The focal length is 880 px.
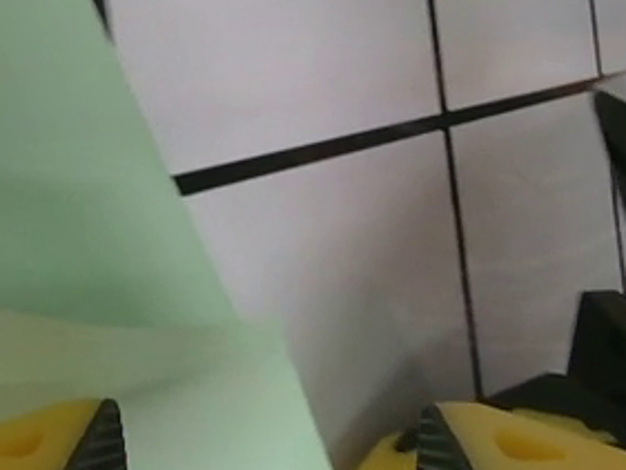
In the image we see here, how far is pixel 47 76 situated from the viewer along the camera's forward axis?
127mm

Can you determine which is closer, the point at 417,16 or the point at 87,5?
the point at 87,5

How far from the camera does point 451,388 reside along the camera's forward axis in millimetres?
217

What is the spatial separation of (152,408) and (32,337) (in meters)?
0.02

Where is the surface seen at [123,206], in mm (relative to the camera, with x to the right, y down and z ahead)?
(-30, -5, 139)

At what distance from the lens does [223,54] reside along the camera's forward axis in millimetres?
156

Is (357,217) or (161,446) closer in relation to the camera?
(161,446)

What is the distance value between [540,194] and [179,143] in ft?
0.45

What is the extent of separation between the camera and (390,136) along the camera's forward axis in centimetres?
19.7

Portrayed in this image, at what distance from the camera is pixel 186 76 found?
0.487ft

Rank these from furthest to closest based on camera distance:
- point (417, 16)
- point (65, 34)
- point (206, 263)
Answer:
1. point (417, 16)
2. point (206, 263)
3. point (65, 34)

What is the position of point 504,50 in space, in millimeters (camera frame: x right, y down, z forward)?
(52, -50, 238)

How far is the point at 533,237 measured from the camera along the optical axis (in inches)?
9.86

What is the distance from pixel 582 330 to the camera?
8.02 inches

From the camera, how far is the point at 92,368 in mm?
134

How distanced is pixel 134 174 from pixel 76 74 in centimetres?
1.9

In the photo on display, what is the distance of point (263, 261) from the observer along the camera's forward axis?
165 millimetres

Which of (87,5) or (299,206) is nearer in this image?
(87,5)

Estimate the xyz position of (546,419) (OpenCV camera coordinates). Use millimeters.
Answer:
(43, 34, 173)

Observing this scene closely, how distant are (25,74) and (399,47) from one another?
0.10 meters

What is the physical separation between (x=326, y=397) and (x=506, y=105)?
101 millimetres

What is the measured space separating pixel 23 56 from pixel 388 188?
0.09 meters

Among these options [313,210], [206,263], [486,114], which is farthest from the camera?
[486,114]
